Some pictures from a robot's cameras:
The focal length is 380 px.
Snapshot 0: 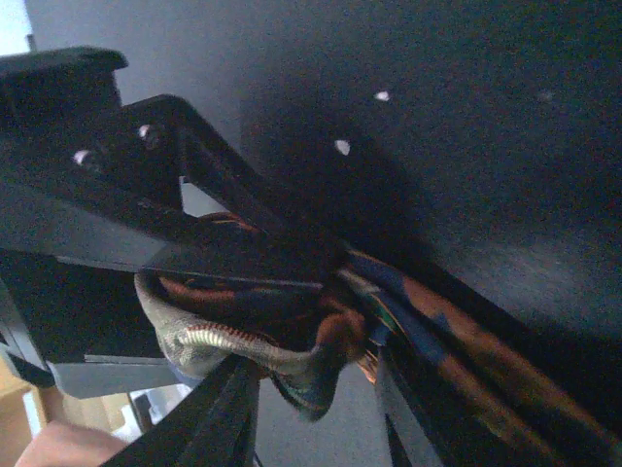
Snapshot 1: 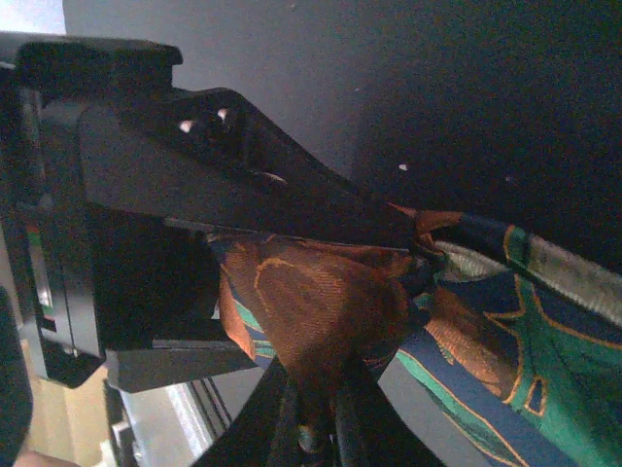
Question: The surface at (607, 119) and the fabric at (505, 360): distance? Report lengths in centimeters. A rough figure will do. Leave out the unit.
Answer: 5

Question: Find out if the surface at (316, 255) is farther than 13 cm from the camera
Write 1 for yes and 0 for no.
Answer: 0

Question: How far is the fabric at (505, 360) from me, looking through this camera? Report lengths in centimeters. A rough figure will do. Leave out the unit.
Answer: 8

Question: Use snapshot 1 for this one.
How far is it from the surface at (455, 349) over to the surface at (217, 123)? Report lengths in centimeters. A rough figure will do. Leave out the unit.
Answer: 9

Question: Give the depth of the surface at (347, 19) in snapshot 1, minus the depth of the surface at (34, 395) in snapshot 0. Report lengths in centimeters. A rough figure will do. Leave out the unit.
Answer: -230

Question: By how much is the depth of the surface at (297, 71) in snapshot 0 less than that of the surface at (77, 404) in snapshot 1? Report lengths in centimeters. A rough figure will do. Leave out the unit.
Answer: 239

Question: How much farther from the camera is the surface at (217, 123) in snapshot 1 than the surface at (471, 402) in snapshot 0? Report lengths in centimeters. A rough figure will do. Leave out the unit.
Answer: 4

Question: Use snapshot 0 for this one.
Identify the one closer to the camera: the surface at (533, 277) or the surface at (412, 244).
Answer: surface at (533, 277)

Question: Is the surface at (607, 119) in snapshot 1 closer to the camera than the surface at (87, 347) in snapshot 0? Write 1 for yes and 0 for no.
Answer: 1

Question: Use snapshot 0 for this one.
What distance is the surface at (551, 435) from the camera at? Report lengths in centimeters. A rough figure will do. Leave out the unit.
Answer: 7

